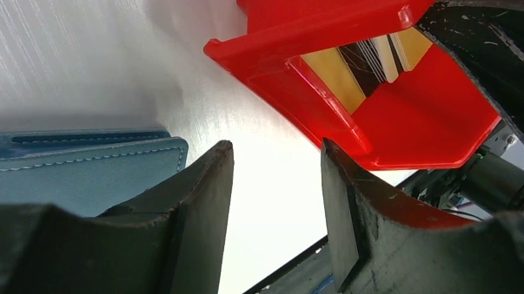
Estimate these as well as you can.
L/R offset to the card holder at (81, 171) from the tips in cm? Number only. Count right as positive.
-7.0
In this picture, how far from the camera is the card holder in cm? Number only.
12.0
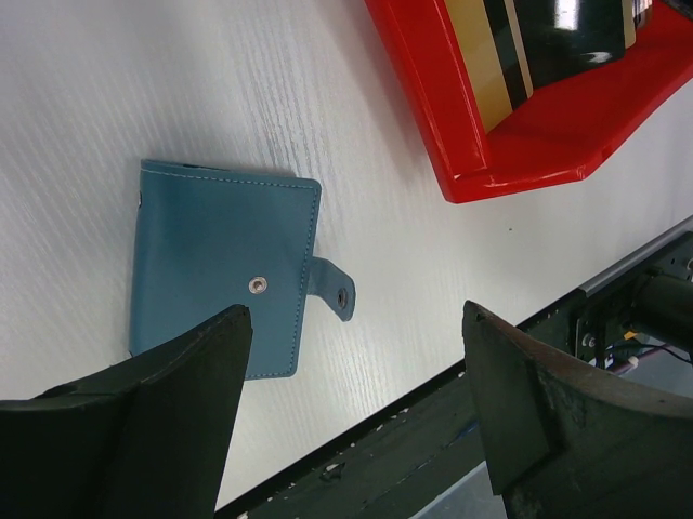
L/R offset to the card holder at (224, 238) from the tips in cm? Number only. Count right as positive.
-5.6
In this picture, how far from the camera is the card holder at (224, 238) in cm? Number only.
18.3
